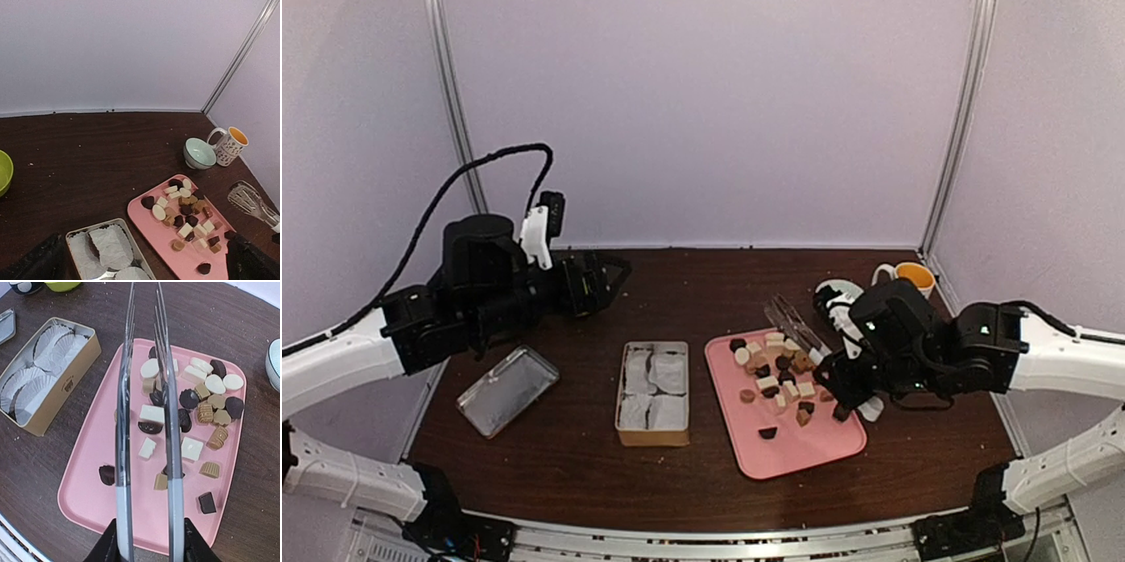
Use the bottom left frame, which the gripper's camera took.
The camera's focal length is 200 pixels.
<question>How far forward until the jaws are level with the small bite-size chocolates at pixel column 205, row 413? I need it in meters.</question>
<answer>about 0.178 meters</answer>
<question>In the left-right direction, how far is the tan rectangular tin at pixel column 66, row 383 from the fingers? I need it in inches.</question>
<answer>5.0 inches to the left</answer>
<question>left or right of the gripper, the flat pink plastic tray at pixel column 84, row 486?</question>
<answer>left</answer>
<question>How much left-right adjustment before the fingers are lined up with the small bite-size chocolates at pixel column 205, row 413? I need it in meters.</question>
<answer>0.074 meters to the right</answer>
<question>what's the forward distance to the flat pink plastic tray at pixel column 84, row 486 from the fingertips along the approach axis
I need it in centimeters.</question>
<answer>about 13.5 centimeters</answer>
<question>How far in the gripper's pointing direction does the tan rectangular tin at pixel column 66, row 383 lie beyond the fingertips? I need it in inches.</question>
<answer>about 8.6 inches</answer>
